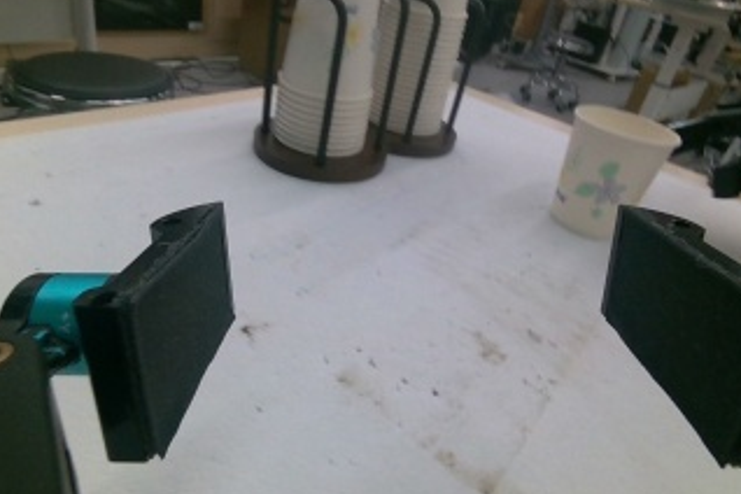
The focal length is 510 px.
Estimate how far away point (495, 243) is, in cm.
34.2
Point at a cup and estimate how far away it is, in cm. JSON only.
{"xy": [620, 145], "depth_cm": 33.1}
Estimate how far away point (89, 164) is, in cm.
33.3
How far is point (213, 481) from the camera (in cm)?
16.8
